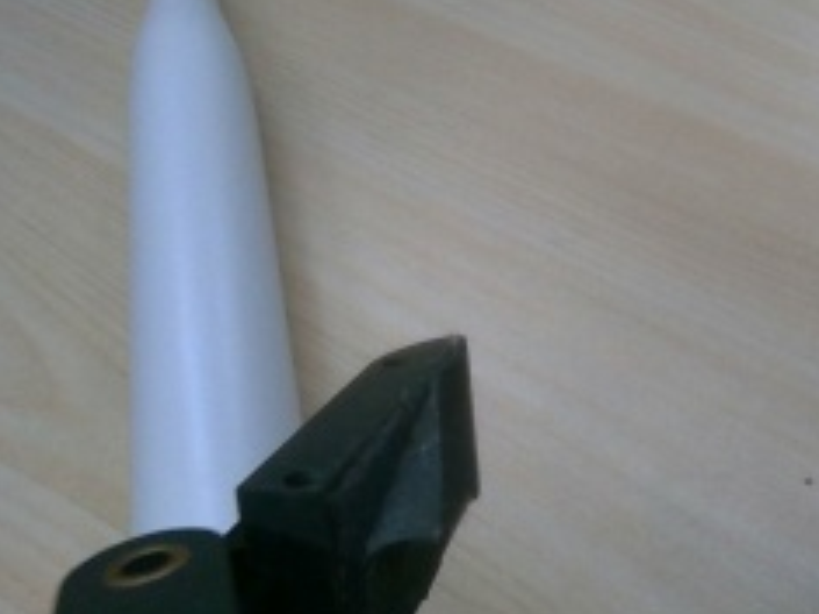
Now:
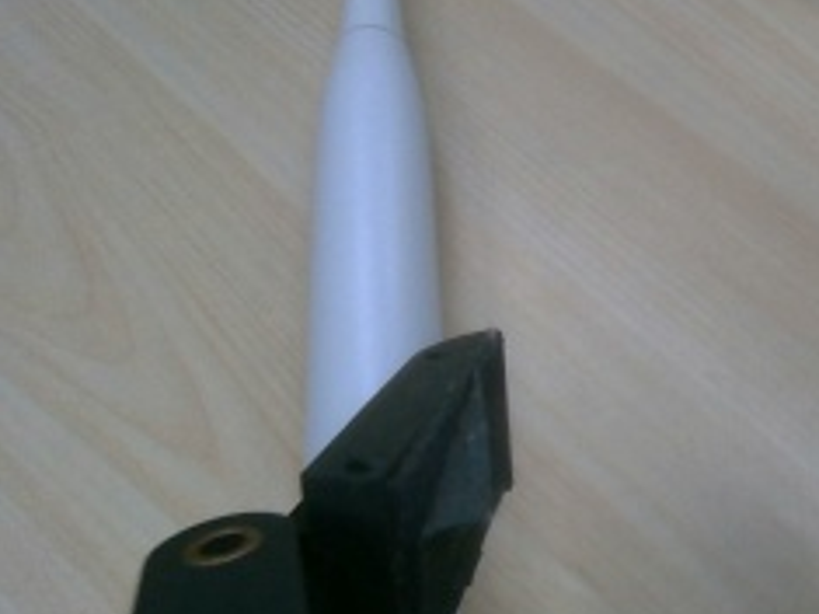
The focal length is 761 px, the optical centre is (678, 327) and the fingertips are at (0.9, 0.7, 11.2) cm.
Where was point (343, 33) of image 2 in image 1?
[151, 3]
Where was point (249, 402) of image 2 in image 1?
[91, 350]
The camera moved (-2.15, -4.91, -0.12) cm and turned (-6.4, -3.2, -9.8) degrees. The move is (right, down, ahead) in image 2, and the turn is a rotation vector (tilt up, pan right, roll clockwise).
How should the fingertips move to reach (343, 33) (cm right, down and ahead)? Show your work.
In image 1: (151, 3)
Lens distortion: small
Without the rotation = (151, 3) rotated by (6.4, 3.2, 9.8) degrees = (252, -175)
Parallax in y = -175 − 33 = -208 px
Pixels from centre = -175 − 327 = -502 px
Depth = (focal length × move down − pixels from centre × move ahead) / parallax = (761 × (-4.91) − (-502) × (-0.12)) / (-208) = (-3736.51 − 60.24) / (-208) = -3796.75 / (-208) = 18.3 cm
Right of the camera = (x − centre x) × depth / focal length = (343 − 678) × 18.3 / 761 = -8.1 cm
Down from the camera = (y − centre y) × depth / focal length = (33 − 327) × 18.3 / 761 = -7.1 cm
Offset = (right, down, depth) − fingertips = (-8.1, -7.1, 18.3) − (0.9, 0.7, 11.2) = (-9.0, -7.8, 7.1) cm
Would the fingertips close on that exact spot? no
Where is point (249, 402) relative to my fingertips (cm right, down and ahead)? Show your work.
In image 1: (91, 350)
Lens distortion: small
Without the rotation = (91, 350) rotated by (6.4, 3.2, 9.8) degrees = (162, 172)
Parallax in y = 172 − 402 = -230 px
Pixels from centre = 172 − 327 = -155 px
Depth = (focal length × move down − pixels from centre × move ahead) / parallax = (761 × (-4.91) − (-155) × (-0.12)) / (-230) = (-3736.51 − 18.6) / (-230) = -3755.11 / (-230) = 16.3 cm
Right of the camera = (x − centre x) × depth / focal length = (249 − 678) × 16.3 / 761 = -9.2 cm
Down from the camera = (y − centre y) × depth / focal length = (402 − 327) × 16.3 / 761 = 1.6 cm
Offset = (right, down, depth) − fingertips = (-9.2, 1.6, 16.3) − (0.9, 0.7, 11.2) = (-10.1, 0.9, 5.1) cm
Would the fingertips close on that exact spot? no
